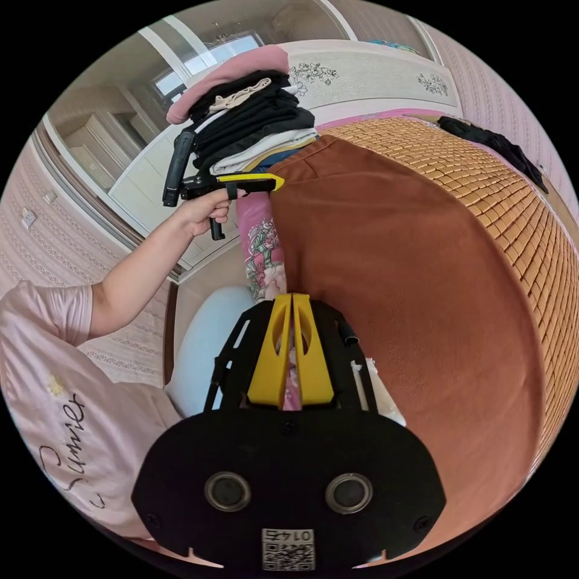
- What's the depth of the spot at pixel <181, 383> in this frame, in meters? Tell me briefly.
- The depth of the spot at pixel <181, 383> is 0.310 meters.
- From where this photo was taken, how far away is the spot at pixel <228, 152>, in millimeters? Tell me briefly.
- From the lens, the spot at pixel <228, 152> is about 360 millimeters away.
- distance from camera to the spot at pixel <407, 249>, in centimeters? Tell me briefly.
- The spot at pixel <407, 249> has a depth from the camera of 17.3 centimeters.
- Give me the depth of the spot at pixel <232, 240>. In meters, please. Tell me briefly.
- The camera sees the spot at pixel <232, 240> at a depth of 1.434 meters.
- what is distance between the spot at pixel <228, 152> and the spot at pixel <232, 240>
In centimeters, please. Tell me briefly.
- Straight-line distance, the spot at pixel <228, 152> to the spot at pixel <232, 240>: 113.6 centimeters.
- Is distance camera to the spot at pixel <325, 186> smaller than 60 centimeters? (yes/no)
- yes
